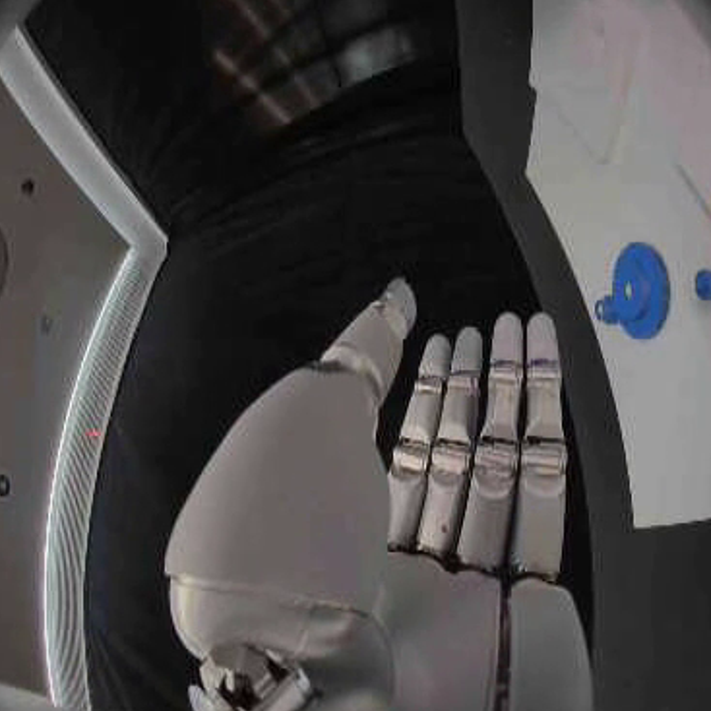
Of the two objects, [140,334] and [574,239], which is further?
[140,334]

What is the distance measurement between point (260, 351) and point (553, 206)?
84.7cm

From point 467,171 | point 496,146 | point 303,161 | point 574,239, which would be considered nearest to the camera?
point 574,239

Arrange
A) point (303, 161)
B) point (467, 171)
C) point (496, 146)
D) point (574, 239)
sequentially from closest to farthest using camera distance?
point (574, 239) < point (496, 146) < point (467, 171) < point (303, 161)

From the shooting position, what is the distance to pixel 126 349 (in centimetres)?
126.1

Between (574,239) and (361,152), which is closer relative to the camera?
(574,239)

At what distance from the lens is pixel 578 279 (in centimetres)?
23.0

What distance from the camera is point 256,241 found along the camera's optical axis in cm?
112.2

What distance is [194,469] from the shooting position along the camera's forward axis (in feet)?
2.586

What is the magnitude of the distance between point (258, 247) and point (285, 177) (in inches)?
15.89

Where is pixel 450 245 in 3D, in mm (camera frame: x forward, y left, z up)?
(796, -301, 290)

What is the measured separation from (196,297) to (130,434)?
64.6 cm

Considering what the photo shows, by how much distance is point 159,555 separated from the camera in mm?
706

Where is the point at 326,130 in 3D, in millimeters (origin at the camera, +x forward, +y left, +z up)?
(1154, 145, 904)

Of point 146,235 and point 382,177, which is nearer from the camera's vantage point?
point 382,177

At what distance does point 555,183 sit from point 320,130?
1.239 meters

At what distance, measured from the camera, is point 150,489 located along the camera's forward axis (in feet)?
2.752

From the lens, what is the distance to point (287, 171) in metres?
1.275

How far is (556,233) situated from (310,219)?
0.948m

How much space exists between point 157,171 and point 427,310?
172.0 centimetres

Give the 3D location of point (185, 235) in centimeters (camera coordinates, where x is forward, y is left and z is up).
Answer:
(147.8, 111.2, 66.2)

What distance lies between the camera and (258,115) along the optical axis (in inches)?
42.79

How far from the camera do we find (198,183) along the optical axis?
4.347 feet
